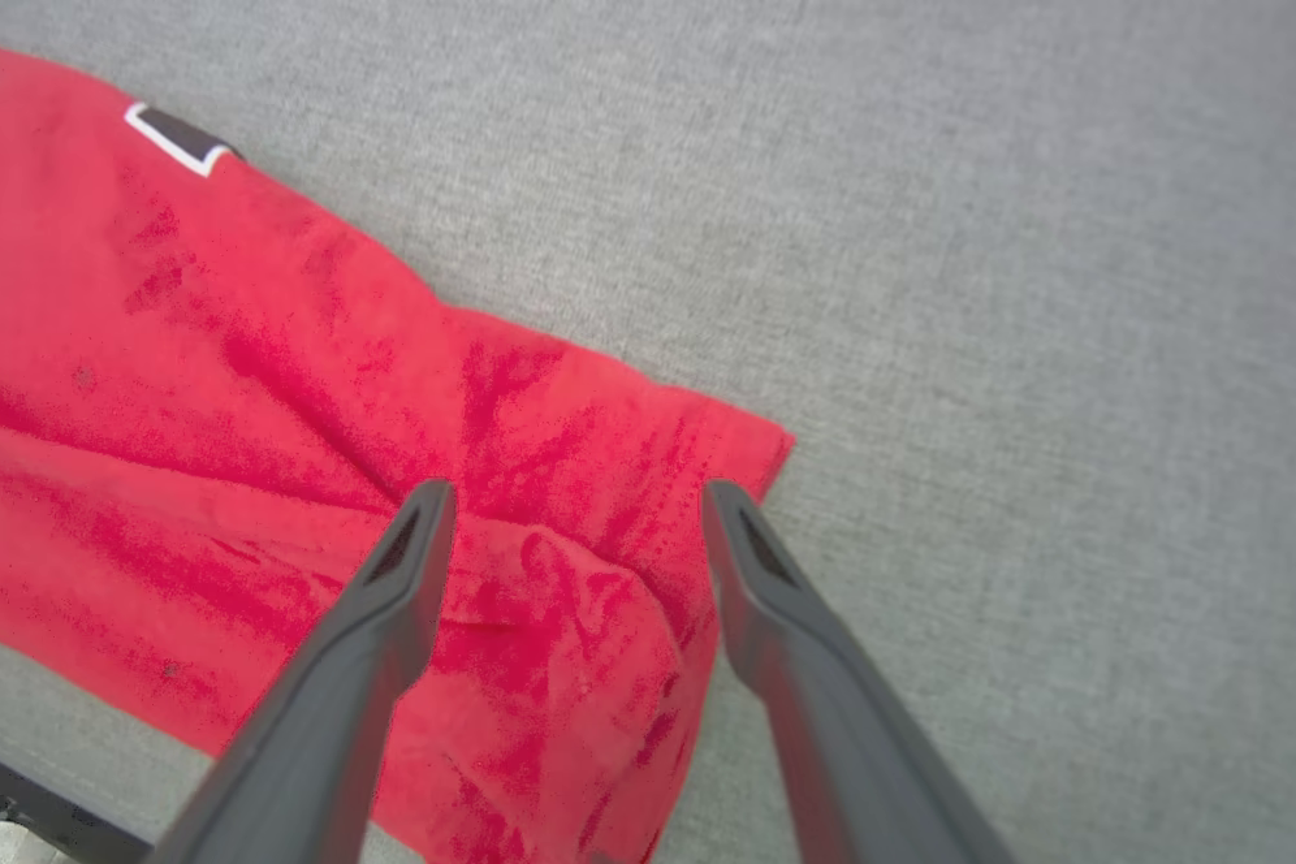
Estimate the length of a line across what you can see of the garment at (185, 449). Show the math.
Physical span: about 12.9 cm
Edges: (69, 680), (312, 202)
Apparent span = sqrt((312 - 69)^2 + (680 - 202)^2) = 536 px
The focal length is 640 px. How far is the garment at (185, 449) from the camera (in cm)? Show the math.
Distance = focal length * physical span / apparent span = 640 * 12.9 / 536 = 15.4 cm
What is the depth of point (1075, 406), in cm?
14.4
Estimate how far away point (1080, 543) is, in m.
0.14
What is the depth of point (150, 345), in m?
0.15
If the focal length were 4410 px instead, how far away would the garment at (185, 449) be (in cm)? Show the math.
Distance = focal length * physical span / apparent span = 4410 * 12.9 / 536 = 106.1 cm
